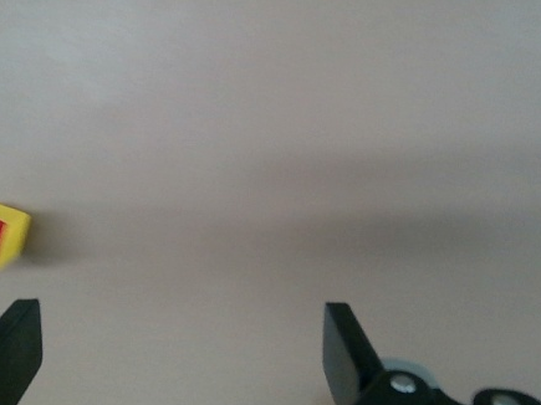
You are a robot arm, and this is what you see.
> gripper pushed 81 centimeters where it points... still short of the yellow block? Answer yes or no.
No
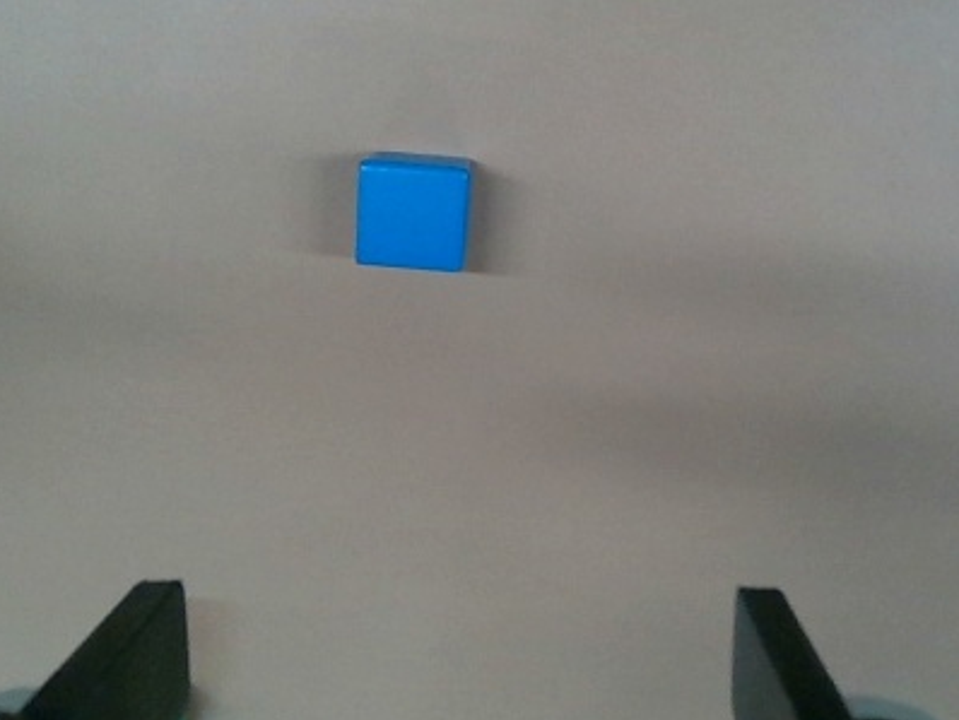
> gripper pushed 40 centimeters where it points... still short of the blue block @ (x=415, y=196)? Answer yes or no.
No
